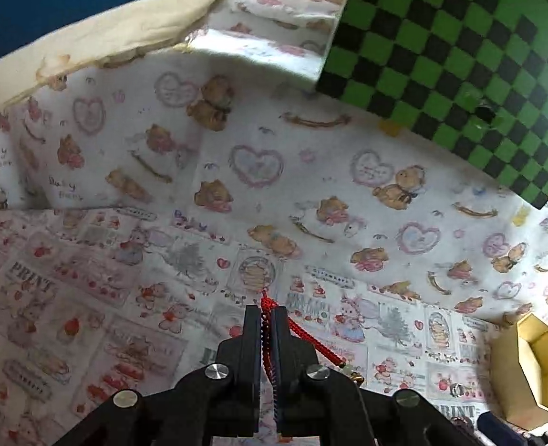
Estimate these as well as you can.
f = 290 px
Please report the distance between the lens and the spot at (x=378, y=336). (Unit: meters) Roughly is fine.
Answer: 0.20 m
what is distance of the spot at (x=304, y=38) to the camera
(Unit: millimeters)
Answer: 215 mm
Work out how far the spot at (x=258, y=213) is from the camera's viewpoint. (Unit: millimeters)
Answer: 214 mm
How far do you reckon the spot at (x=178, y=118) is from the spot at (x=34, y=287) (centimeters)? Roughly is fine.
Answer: 16 cm
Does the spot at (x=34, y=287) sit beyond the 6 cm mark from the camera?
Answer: yes
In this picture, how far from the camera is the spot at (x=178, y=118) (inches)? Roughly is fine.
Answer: 7 in
